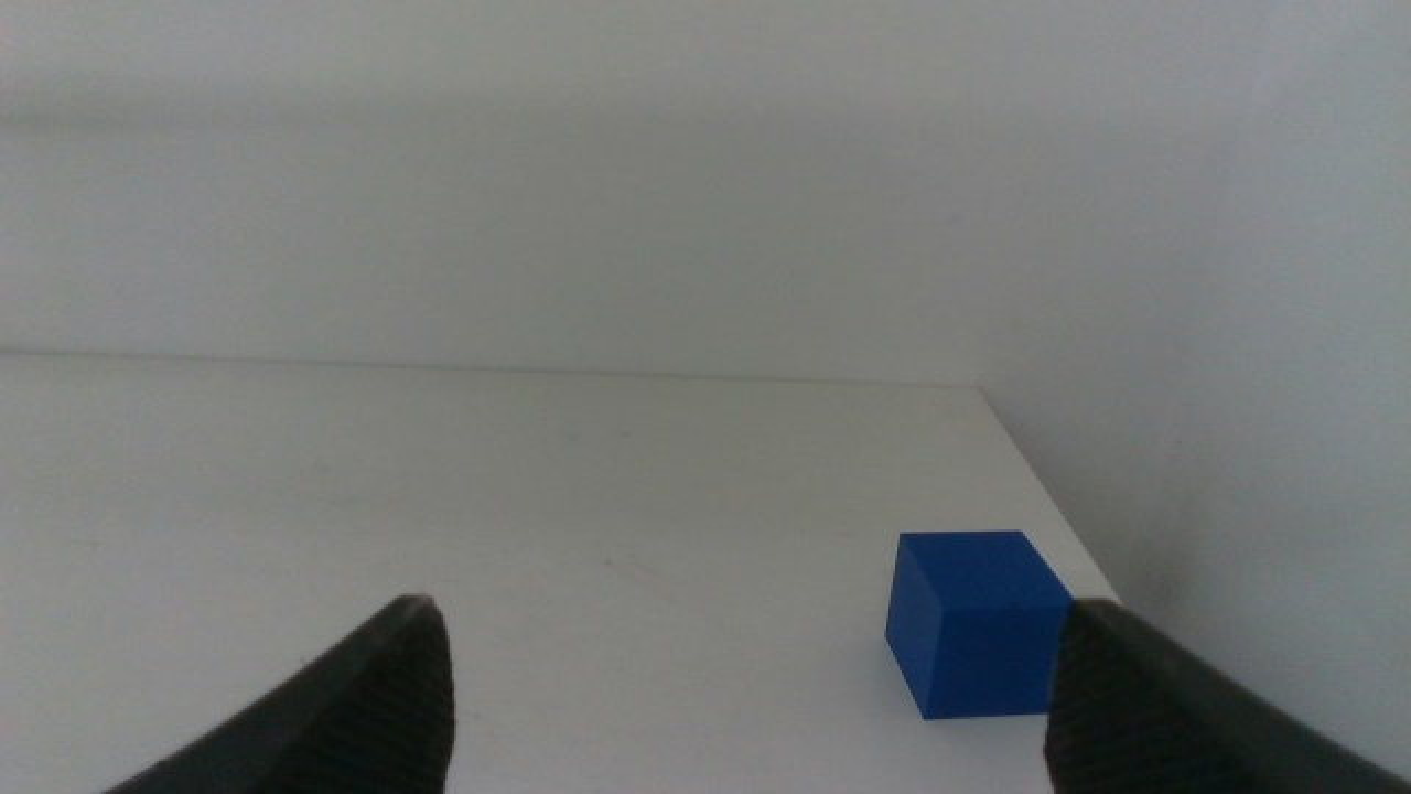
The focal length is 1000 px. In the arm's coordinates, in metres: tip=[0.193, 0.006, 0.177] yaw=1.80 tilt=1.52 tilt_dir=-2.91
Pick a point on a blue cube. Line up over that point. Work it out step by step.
Blue cube: pixel (977, 623)
Spot straight below the gripper: below the picture
Offset right in the picture ≈ 0.099 m
Offset up in the picture ≈ 0.199 m
Picture right, in the arm's axes = (cos(yaw), sin(yaw)) = (cos(1.80), sin(1.80)) = (-0.227, 0.974)
Picture up, in the arm's axes = (-sin(yaw), cos(yaw)) = (-0.974, -0.227)
Move = offset right * picture right + offset up * picture up = 0.099 * (-0.227, 0.974) + 0.199 * (-0.974, -0.227) = (-0.216, 0.051) m
New position = tip + move = (0.193, 0.006) + (-0.216, 0.051) = (-0.023, 0.057) m
Distance to move = sqrt((-0.216)^2 + 0.051^2) = 0.222 m
Already lined up (within 0.02 m)? 0.222 >= 0.02, so no
